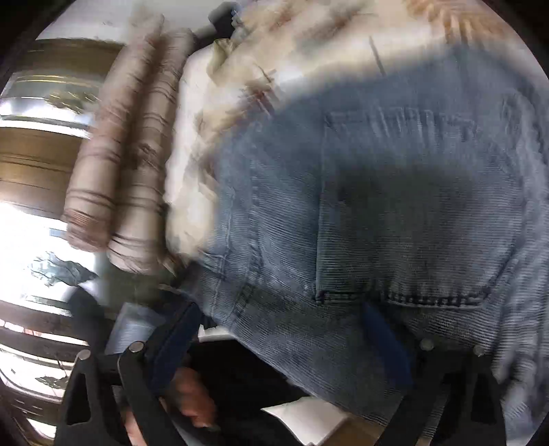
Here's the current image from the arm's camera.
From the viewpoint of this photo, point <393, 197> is 9.9 cm away.
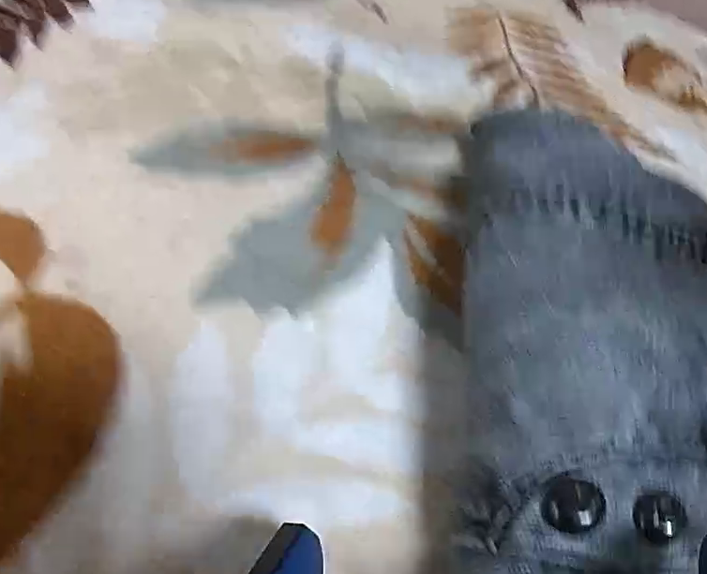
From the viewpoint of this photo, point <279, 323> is 17.0 cm away.
